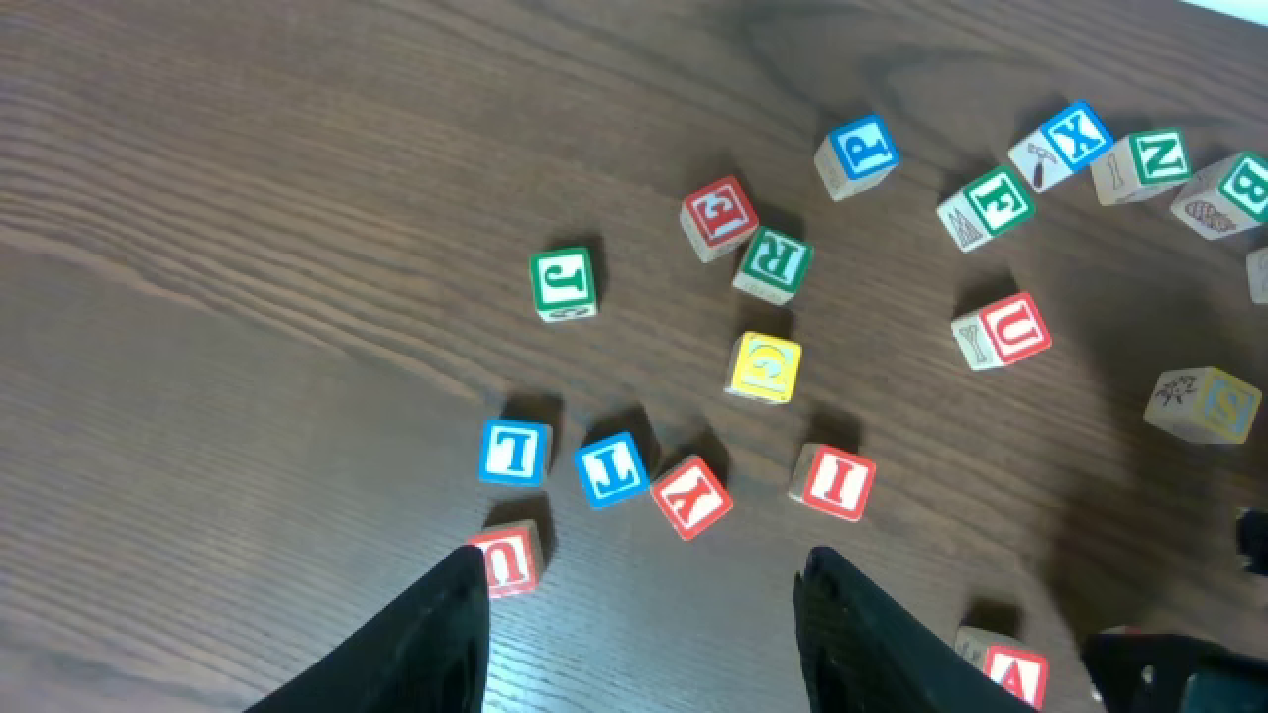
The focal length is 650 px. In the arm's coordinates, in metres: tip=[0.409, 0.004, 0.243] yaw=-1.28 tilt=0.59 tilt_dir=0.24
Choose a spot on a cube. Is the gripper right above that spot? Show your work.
Cube: pixel (1203, 405)
Where the gripper would land: (621, 489)
Gap right in the image: about 0.292 m
Gap up in the image: about 0.042 m
Image right, in the arm's axes = (cos(yaw), sin(yaw)) = (cos(-1.28), sin(-1.28)) = (0.287, -0.958)
Image up, in the arm's axes = (-sin(yaw), cos(yaw)) = (0.958, 0.287)
Move = gap right * image right + gap up * image up = 0.292 * (0.287, -0.958) + 0.042 * (0.958, 0.287) = (0.124, -0.268) m
Target = tip + move = (0.409, 0.004) + (0.124, -0.268) = (0.533, -0.264) m
Distance to move = sqrt(0.124^2 + (-0.268)^2) = 0.295 m
Lined up (within 0.02 m)? 0.295 >= 0.02, so no
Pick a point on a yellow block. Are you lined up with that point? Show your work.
Yellow block: pixel (763, 357)
Where the gripper would land: (621, 489)
Gap right in the image: about 0.070 m
Gap up in the image: about 0.065 m
Image right, in the arm's axes = (cos(yaw), sin(yaw)) = (cos(-1.28), sin(-1.28)) = (0.287, -0.958)
Image up, in the arm's axes = (-sin(yaw), cos(yaw)) = (0.958, 0.287)
Move = gap right * image right + gap up * image up = 0.070 * (0.287, -0.958) + 0.065 * (0.958, 0.287) = (0.082, -0.048) m
Target = tip + move = (0.409, 0.004) + (0.082, -0.048) = (0.491, -0.044) m
Distance to move = sqrt(0.082^2 + (-0.048)^2) = 0.095 m
Lined up (within 0.02 m)? 0.095 >= 0.02, so no
